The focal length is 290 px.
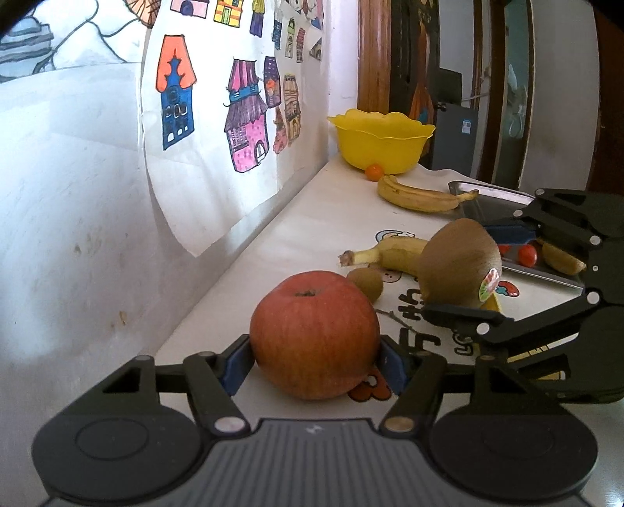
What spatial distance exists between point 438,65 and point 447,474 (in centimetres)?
172.1

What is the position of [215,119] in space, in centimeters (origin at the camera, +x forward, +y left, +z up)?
(19.9, 7.9, 12.0)

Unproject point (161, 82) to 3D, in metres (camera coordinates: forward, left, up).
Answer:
(0.132, 0.095, 0.116)

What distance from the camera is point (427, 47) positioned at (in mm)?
924

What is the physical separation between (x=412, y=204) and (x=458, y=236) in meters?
0.23

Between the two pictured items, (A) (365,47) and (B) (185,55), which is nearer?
(B) (185,55)

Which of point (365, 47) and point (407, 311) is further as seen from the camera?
point (365, 47)

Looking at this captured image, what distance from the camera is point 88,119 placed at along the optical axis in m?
0.09

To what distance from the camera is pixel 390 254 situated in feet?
0.82

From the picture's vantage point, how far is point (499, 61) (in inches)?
61.60

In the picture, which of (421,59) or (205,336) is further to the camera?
(421,59)

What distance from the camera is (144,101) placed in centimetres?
12.5

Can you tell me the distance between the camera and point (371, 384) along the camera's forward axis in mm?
158

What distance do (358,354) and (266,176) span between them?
23.5cm

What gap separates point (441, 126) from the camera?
1.64 meters

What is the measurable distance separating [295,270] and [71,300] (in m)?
0.18

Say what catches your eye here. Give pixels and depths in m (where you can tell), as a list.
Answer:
- metal tray [541,269]: 0.266 m
- small kiwi [365,283]
- yellow bowl [380,140]: 0.469 m
- small orange fruit [373,171]: 0.499 m

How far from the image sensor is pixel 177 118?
0.16m
